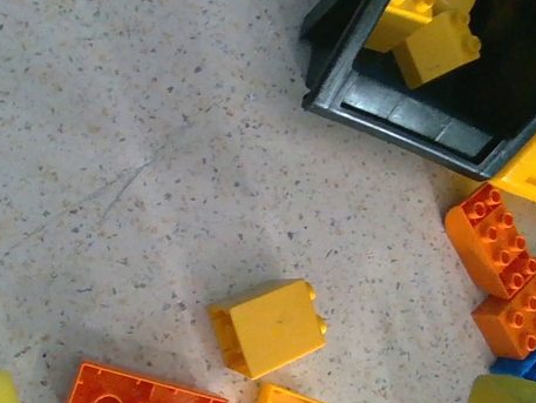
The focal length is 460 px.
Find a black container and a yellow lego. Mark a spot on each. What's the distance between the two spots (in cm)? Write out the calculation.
Black container: at (467, 120), depth ~ 23.6 cm
Yellow lego: at (270, 326), depth ~ 19.5 cm
Difference across the image ~ 14.4 cm
Depth difference = 23.6 - 19.5 = 4.1 cm
Straight-line distance = sqrt(difference across the image**2 + depth difference**2) = sqrt(14.4**2 + 4.1**2) = 15.0 cm
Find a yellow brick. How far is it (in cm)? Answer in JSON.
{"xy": [441, 46], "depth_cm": 25.7}
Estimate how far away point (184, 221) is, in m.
0.220
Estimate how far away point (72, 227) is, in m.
0.201
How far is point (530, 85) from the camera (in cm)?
23.5
